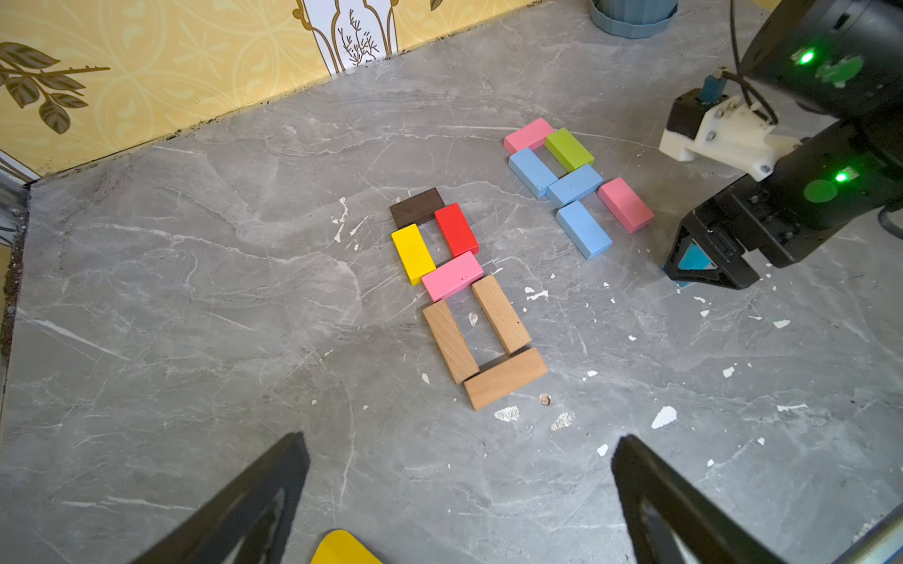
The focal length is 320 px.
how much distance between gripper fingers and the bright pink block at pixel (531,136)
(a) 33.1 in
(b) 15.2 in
(b)
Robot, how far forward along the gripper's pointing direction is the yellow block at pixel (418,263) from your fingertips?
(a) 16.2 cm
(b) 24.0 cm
(b)
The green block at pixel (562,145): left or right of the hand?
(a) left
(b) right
(b)
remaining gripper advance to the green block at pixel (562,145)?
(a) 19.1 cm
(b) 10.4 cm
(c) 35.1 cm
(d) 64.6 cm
(c)
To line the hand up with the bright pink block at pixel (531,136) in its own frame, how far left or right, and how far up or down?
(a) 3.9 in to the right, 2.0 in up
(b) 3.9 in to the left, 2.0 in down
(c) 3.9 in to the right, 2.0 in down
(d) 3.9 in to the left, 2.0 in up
(a)
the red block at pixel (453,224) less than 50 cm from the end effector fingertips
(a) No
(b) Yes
(b)
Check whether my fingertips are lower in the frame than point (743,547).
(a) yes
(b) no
(b)
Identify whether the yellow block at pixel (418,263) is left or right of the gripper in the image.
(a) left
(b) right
(a)
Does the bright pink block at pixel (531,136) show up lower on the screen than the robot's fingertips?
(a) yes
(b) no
(b)
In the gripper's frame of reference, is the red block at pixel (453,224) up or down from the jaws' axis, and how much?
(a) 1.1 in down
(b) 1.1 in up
(a)
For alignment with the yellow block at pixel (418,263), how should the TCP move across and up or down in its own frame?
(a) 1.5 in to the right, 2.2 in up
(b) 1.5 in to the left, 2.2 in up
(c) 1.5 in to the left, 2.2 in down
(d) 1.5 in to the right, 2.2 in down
(c)
